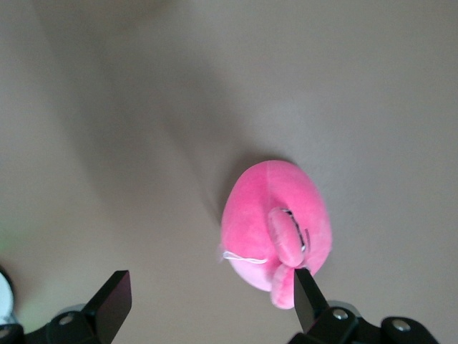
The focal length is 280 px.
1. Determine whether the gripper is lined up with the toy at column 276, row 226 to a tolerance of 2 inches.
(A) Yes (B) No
(B)
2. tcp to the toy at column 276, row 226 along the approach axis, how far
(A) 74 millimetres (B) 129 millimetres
(B)
